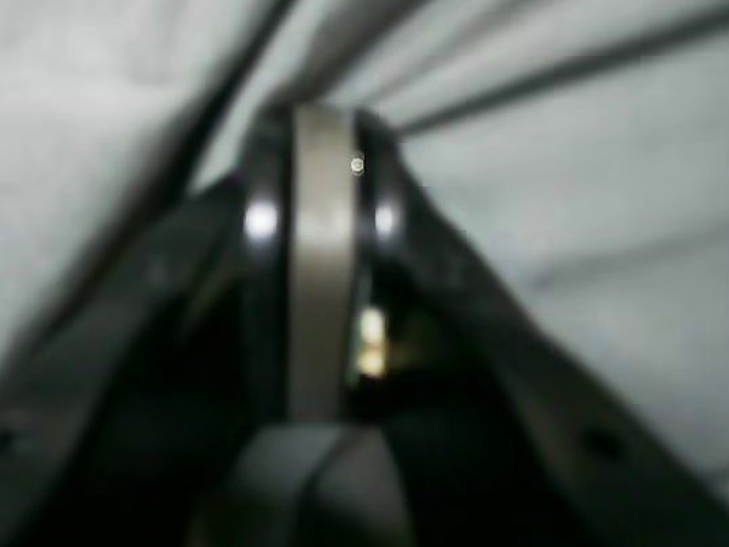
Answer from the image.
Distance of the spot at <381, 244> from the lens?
9.5 cm
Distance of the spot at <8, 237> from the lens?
12.9 cm
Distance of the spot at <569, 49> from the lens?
13.4 cm
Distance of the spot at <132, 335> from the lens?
7.5 cm
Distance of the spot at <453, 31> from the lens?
13.1 cm
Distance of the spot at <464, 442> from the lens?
8.2 cm
